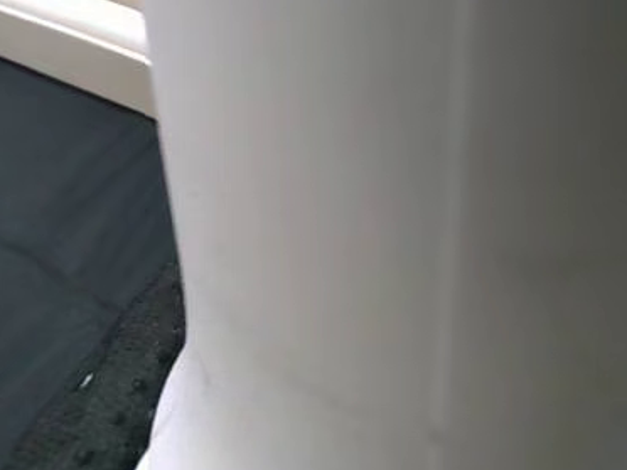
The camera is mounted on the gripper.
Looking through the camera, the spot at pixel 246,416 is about 63 mm away.
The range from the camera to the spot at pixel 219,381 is 65 mm.
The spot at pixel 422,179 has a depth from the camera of 48 mm.
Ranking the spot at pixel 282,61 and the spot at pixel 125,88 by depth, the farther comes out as the spot at pixel 125,88.
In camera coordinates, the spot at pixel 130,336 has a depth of 71 mm.
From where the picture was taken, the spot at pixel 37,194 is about 291 mm away.
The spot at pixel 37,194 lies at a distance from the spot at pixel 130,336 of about 241 mm.
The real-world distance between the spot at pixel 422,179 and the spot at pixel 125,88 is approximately 304 mm.
